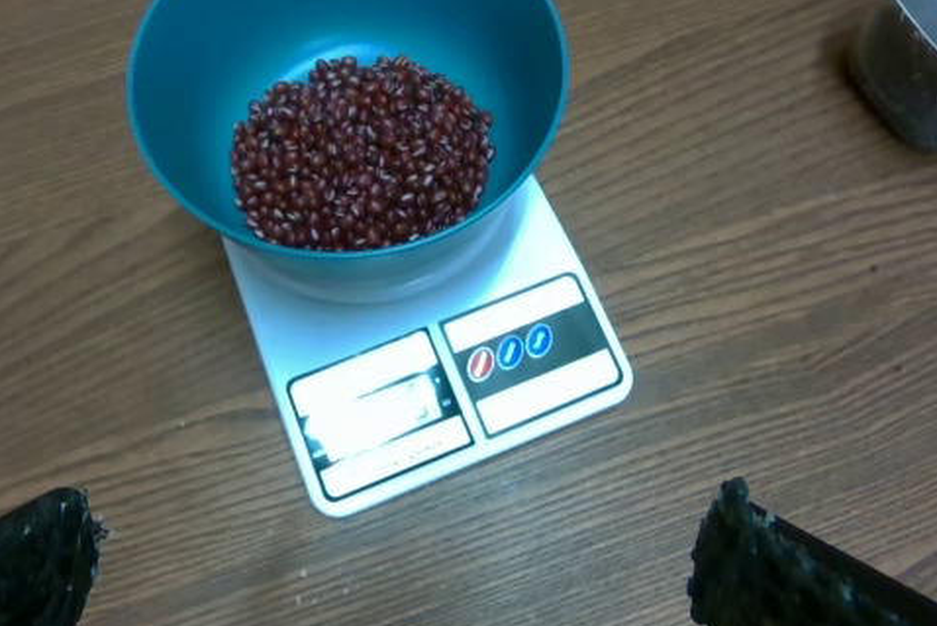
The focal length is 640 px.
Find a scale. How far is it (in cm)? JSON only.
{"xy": [436, 367], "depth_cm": 28.3}
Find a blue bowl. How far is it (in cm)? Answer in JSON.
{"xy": [261, 8], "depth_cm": 28.9}
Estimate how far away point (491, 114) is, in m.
0.298
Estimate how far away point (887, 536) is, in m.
0.272
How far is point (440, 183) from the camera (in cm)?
28.2
